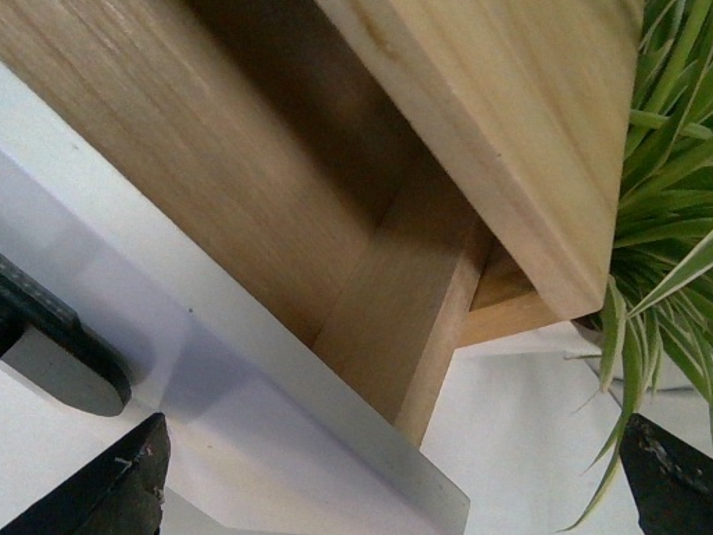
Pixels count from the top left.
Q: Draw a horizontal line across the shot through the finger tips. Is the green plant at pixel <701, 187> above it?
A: yes
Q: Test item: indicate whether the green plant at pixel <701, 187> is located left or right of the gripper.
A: right
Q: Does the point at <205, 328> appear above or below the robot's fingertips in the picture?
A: above
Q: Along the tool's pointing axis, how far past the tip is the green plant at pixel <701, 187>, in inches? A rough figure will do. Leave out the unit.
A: 7
